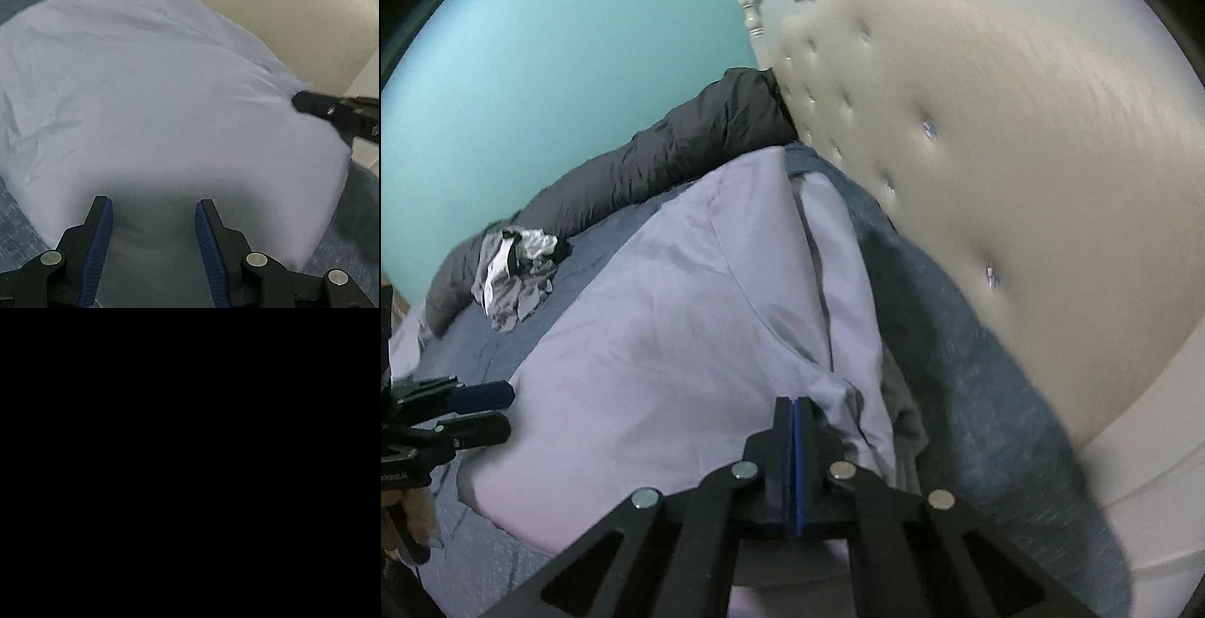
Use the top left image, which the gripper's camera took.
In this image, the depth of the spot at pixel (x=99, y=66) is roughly 19.7 centimeters.
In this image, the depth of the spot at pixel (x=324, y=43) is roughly 35.3 centimeters.
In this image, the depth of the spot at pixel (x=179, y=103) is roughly 18.7 centimeters.
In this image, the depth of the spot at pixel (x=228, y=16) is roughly 40.4 centimeters.
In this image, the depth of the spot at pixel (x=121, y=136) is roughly 16.7 centimeters.
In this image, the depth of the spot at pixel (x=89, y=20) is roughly 22.6 centimeters.
